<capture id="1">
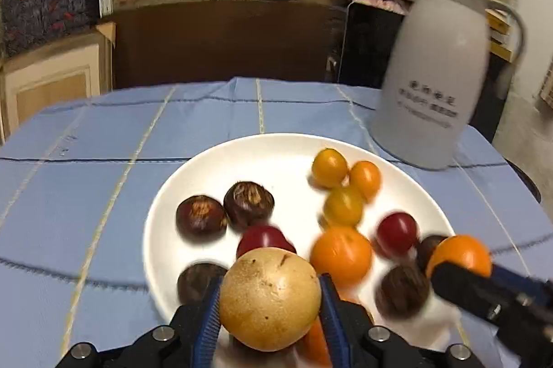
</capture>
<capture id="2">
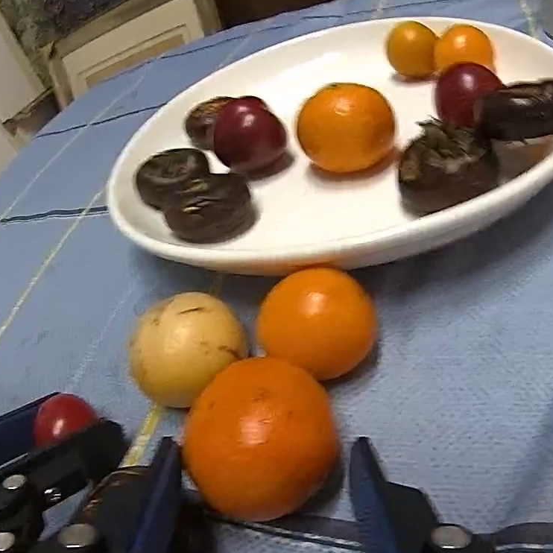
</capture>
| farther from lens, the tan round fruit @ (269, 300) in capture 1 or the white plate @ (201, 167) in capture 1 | the white plate |
